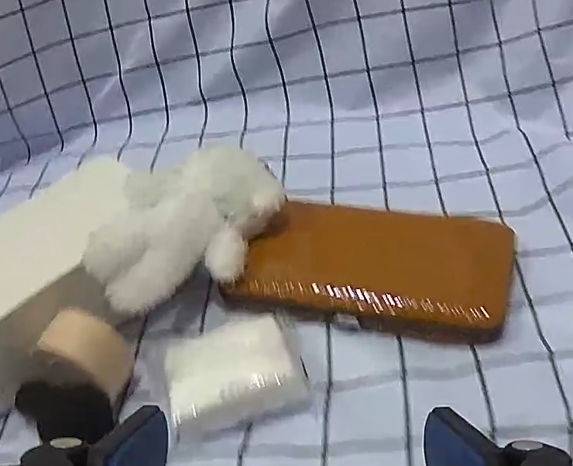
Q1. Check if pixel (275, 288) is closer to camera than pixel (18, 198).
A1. Yes.

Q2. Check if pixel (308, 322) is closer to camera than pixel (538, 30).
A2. Yes.

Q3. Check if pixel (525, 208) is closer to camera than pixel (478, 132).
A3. Yes.

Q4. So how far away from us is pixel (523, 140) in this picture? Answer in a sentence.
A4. Seen from the camera, pixel (523, 140) lies at a depth of 377 mm.

